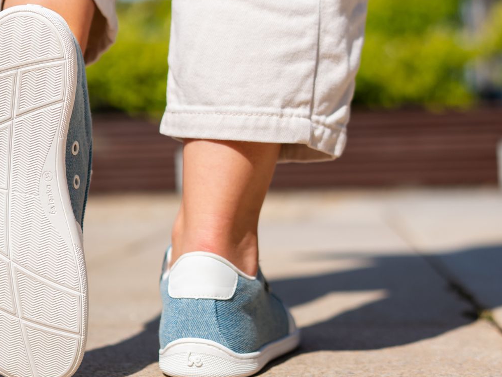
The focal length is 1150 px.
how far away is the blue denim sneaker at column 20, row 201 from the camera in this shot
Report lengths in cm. 84.6 centimetres, roughly.
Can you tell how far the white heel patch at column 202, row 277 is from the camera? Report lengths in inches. It's about 35.0 inches away.
